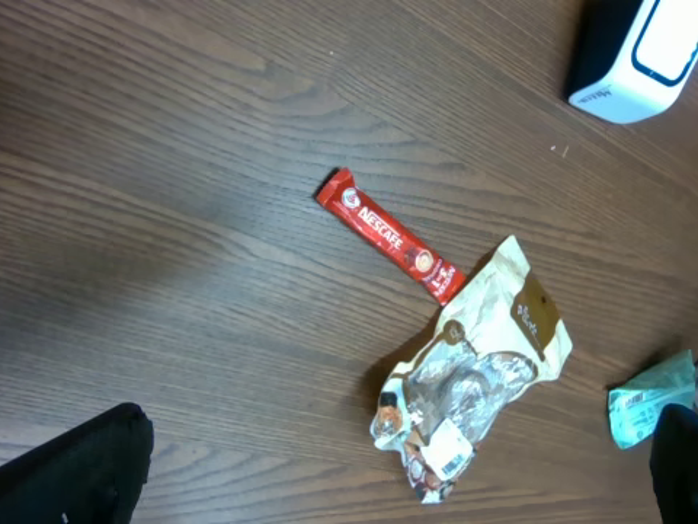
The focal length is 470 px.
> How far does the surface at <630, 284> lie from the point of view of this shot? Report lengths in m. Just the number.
0.508
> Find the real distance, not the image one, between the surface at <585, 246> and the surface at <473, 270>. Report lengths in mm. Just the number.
144
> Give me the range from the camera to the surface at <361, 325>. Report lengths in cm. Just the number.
39.7
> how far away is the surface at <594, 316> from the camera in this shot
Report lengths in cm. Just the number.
49.4
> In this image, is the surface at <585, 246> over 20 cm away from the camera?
yes
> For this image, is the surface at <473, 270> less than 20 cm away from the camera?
no
